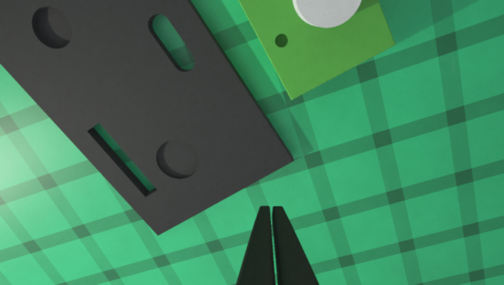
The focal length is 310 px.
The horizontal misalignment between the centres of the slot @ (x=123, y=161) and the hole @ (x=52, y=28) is 10 cm.
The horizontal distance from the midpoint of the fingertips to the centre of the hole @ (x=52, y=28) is 15 cm.
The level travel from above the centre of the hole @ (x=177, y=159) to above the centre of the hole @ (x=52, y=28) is 11 cm.
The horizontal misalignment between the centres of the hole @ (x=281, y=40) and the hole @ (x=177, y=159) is 11 cm.
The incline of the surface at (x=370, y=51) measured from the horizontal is 0 degrees.
